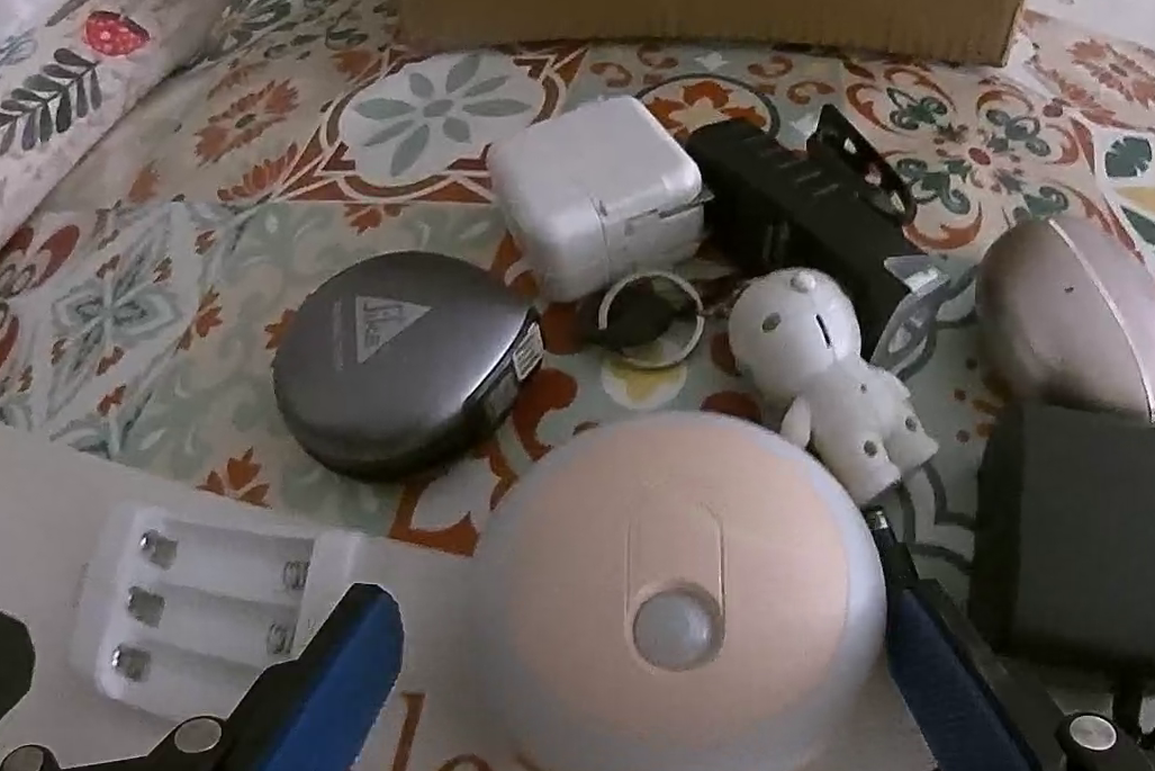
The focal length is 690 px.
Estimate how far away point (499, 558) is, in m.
0.11
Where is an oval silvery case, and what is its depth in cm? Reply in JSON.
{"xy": [1071, 314], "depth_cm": 13.0}
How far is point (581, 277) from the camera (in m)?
0.16
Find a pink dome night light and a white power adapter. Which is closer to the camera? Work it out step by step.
Pink dome night light: pixel (677, 595), depth ≈ 9.8 cm
White power adapter: pixel (598, 202), depth ≈ 14.9 cm
Comparison: 9.8 < 14.9
Closer: pink dome night light
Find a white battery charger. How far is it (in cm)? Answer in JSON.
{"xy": [205, 608], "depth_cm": 12.7}
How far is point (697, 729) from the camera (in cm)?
9.0
